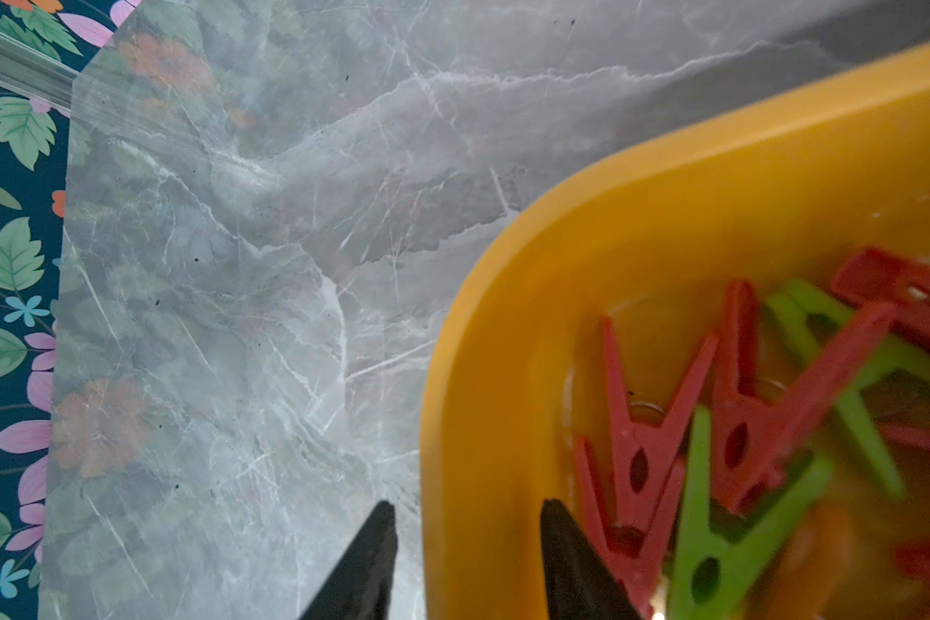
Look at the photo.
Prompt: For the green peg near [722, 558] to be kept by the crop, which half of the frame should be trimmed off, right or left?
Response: Left

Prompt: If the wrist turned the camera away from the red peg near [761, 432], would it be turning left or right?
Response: Left

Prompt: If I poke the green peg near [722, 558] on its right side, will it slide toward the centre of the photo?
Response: Yes

